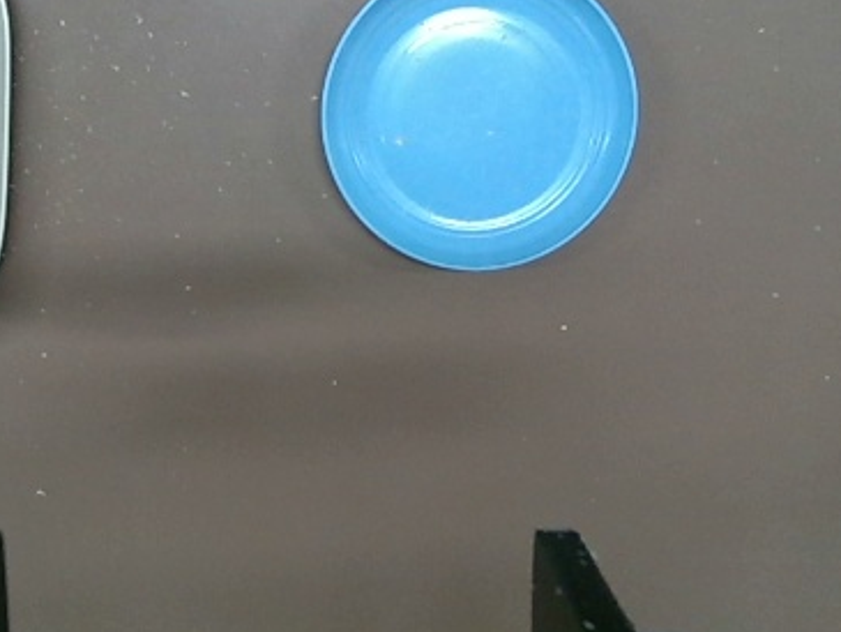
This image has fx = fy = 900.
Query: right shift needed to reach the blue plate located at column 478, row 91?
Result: Yes
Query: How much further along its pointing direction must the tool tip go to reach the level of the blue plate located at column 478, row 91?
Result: About 41.6 centimeters
